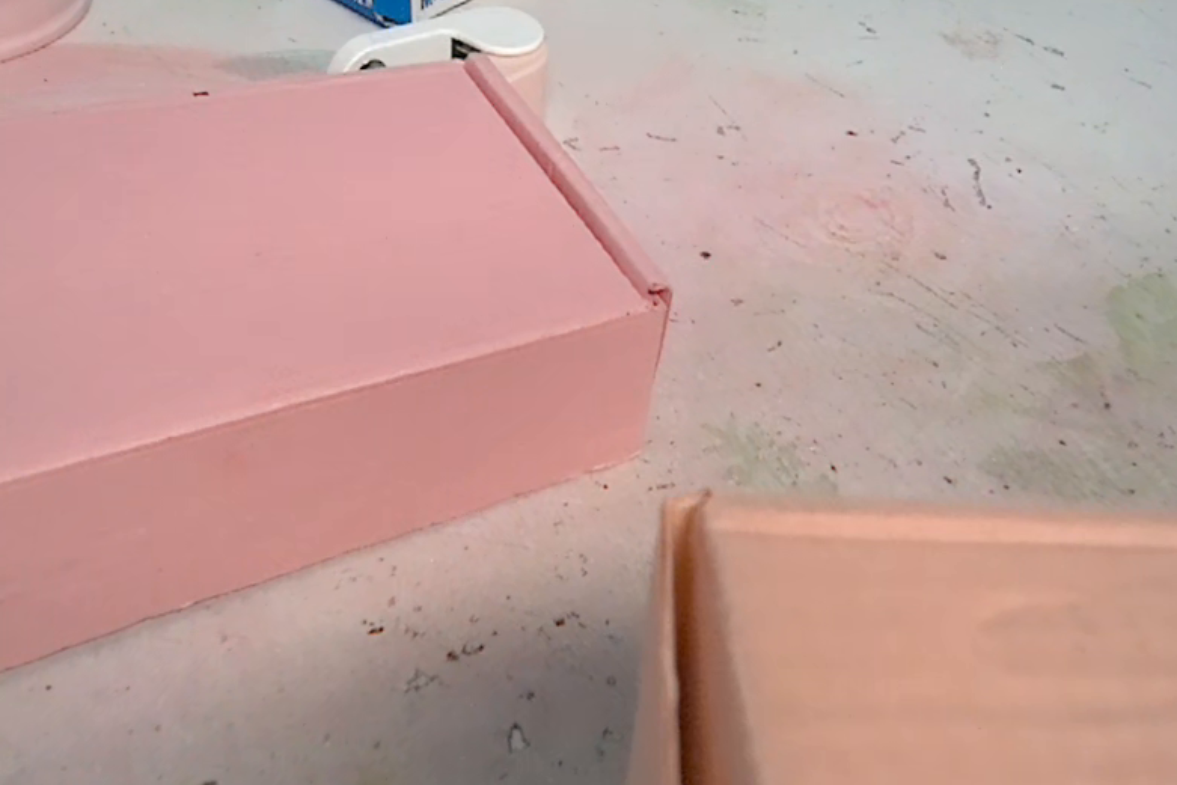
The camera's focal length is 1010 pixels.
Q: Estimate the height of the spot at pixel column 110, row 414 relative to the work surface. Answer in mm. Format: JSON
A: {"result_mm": 43}
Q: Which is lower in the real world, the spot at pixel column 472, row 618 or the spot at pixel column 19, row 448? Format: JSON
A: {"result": "spot at pixel column 472, row 618"}
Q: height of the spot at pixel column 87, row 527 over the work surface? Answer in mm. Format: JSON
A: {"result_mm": 29}
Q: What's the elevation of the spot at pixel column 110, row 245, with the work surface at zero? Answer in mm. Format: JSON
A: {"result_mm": 43}
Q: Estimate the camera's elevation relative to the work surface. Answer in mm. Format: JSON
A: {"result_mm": 173}
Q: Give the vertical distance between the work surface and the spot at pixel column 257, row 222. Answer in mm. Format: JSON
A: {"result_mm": 43}
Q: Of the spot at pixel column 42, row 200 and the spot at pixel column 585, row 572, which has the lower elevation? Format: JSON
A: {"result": "spot at pixel column 585, row 572"}
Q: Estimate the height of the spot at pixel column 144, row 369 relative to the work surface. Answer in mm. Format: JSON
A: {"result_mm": 43}
